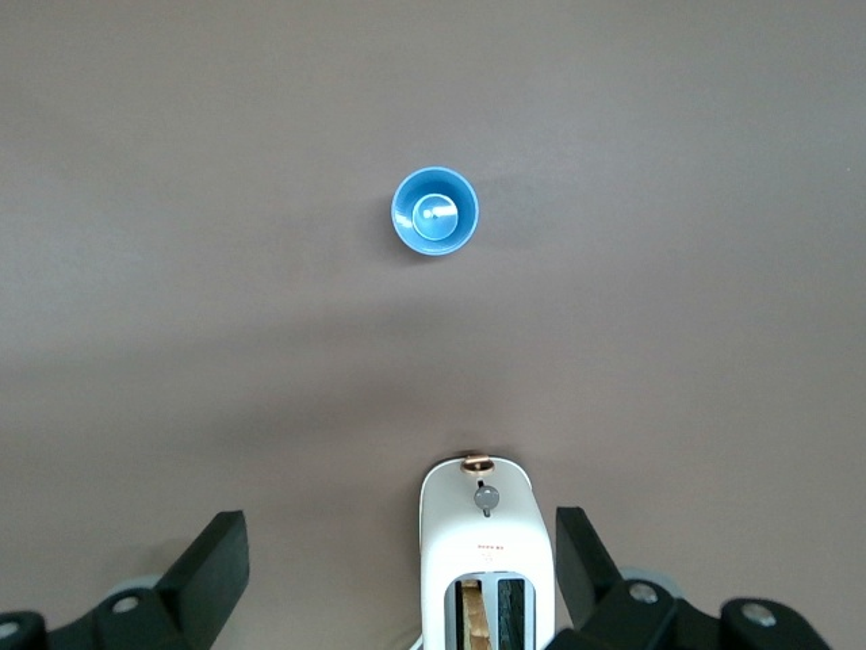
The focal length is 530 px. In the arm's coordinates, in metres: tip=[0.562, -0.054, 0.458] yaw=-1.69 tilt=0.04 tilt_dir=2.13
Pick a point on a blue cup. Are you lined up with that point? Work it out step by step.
Blue cup: pixel (435, 206)
Spot straight below the gripper: (434, 323)
Gap right in the picture ≈ 0.003 m
Gap up in the picture ≈ 0.131 m
Picture right, in the arm's axes = (cos(yaw), sin(yaw)) = (cos(-1.69), sin(-1.69)) = (-0.119, -0.993)
Picture up, in the arm's axes = (-sin(yaw), cos(yaw)) = (0.993, -0.119)
Move = gap right × picture right + gap up × picture up = 0.003 × (-0.119, -0.993) + 0.131 × (0.993, -0.119) = (0.130, -0.019) m
Target = tip + move = (0.562, -0.054) + (0.130, -0.019) = (0.692, -0.073) m
Length of the move = √(0.130² + (-0.019)²) = 0.131 m
Lined up (within 0.02 m)? 0.131 ≥ 0.02, so no
